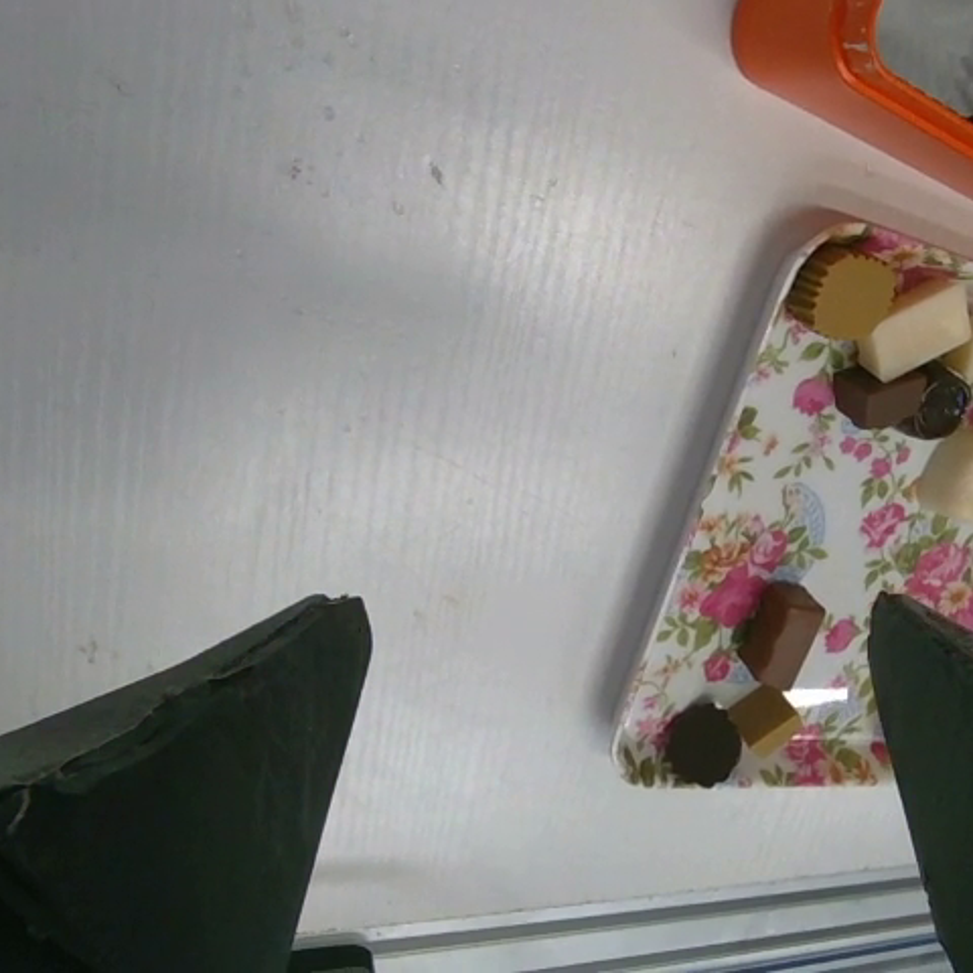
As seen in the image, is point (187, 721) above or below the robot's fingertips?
below

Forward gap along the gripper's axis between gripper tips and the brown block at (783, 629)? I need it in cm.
~8.4 centimetres

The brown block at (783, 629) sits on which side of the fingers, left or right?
right

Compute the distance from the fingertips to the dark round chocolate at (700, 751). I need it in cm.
~20.1 centimetres

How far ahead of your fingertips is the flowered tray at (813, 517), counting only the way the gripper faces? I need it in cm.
~11.8 centimetres

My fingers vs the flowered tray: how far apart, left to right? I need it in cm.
7.1 centimetres to the right

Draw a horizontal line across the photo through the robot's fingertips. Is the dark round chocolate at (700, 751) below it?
yes

